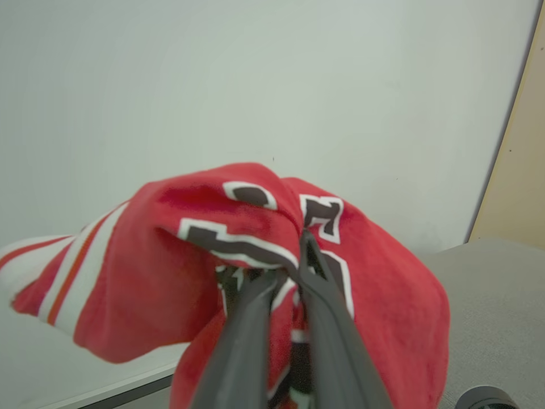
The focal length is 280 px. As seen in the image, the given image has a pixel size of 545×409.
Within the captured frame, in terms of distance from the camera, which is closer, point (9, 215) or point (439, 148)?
point (9, 215)

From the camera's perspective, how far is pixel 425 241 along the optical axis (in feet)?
4.04

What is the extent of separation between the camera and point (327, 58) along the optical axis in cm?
68.6

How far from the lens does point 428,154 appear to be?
1048 millimetres

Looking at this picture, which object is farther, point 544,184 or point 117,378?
point 544,184

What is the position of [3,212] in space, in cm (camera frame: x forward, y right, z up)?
(43.0, -42.6, -1.2)

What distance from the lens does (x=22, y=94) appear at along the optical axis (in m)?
0.41

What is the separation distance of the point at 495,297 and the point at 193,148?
2.467 ft

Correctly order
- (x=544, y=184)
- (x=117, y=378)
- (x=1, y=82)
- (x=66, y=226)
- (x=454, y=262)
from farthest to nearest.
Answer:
(x=544, y=184) > (x=454, y=262) > (x=117, y=378) > (x=66, y=226) > (x=1, y=82)

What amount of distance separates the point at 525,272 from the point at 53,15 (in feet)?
3.81

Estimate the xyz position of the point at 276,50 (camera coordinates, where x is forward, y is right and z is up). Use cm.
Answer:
(60.8, 0.8, 33.5)

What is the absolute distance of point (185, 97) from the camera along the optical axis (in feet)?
1.76

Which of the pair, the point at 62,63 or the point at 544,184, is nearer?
the point at 62,63

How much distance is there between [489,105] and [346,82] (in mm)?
911

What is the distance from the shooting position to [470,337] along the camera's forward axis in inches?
18.65

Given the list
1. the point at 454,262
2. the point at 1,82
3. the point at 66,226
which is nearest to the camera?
the point at 1,82

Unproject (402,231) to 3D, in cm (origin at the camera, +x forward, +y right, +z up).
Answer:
(109.8, 52.9, -10.9)

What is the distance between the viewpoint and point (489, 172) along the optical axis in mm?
1420

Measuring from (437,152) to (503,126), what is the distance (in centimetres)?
56.5

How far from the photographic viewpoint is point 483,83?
1.12m

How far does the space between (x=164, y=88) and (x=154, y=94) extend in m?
0.02

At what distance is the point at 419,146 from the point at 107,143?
985 mm

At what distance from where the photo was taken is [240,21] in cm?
55.0
